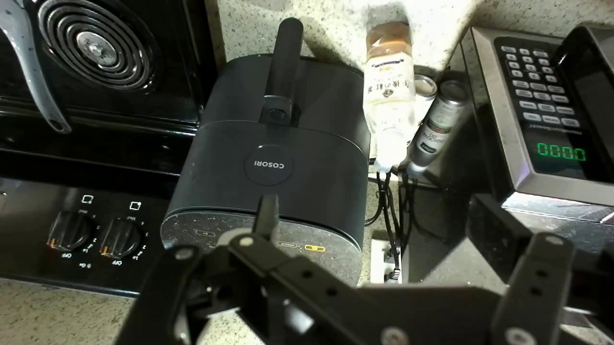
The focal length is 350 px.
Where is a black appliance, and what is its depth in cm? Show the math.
Pixel: (280, 145)
Endpoints: (201, 127), (368, 160)
Apparent size = √((368 - 201)² + (160 - 127)²) = 170 px
True size ≈ 22.6 cm
Depth = focal length × true size / apparent size = 350 × 22.6 / 170 = 46.5 cm
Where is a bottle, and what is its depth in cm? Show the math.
Pixel: (389, 98)
Endpoints: (363, 100), (415, 94)
Apparent size = √((415 - 363)² + (100 - 94)²) = 52 px
True size ≈ 5.8 cm
Depth = focal length × true size / apparent size = 350 × 5.8 / 52 = 39.0 cm
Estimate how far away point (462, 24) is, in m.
0.471
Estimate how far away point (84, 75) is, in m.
0.548
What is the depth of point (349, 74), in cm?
52.2
